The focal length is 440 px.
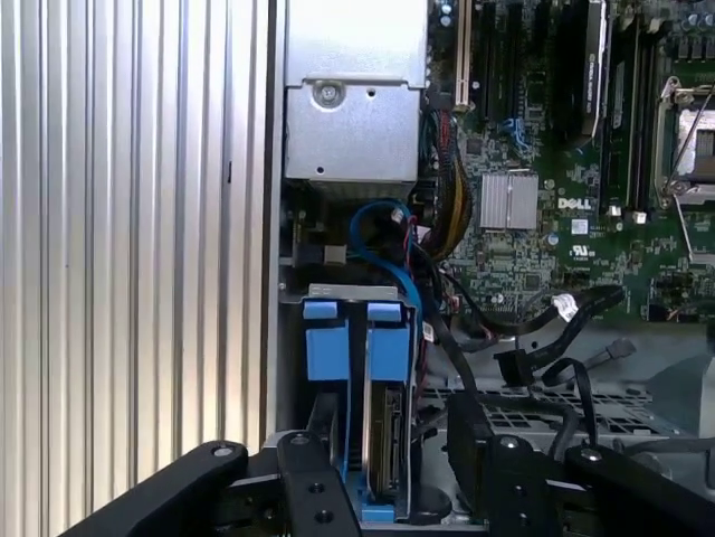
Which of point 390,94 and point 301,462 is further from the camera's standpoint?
point 390,94

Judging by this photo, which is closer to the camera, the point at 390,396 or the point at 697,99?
the point at 390,396

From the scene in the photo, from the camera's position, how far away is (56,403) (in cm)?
38.6

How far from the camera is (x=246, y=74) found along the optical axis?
0.369 metres

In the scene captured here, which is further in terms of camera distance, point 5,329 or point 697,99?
point 5,329

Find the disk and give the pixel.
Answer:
(385, 442)

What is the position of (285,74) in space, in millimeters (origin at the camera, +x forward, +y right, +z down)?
(204, -34, -92)

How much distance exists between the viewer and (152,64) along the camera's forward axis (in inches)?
14.52

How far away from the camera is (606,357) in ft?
1.158

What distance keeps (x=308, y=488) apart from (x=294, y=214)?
0.164 m

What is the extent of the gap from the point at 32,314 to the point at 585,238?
1.546 feet

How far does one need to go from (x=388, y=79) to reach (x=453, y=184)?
0.087 m

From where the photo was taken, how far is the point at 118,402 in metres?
0.386

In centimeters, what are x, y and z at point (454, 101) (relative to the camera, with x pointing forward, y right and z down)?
(33.5, 7.3, -13.1)

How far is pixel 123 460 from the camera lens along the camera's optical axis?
0.389m

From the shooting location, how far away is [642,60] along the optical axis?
328mm

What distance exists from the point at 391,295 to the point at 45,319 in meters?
0.337

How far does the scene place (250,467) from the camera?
0.342 ft
